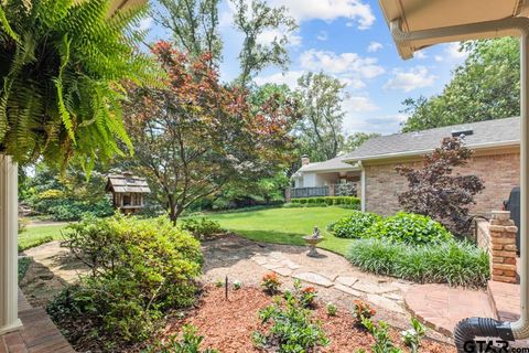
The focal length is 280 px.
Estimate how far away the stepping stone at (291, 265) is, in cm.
540.2
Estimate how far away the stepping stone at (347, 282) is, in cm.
449.6
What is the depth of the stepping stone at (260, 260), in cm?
578.7
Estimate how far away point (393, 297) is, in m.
3.918
